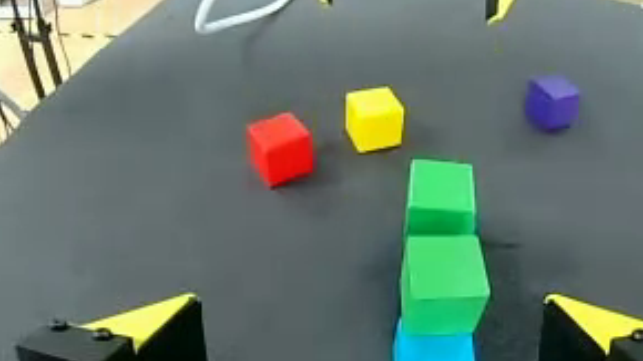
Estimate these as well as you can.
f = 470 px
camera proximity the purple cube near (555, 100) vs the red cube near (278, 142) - The red cube.
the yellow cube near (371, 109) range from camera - 30.6 cm.
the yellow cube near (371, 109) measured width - 3.7 cm.
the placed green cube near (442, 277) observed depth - 16.9 cm.
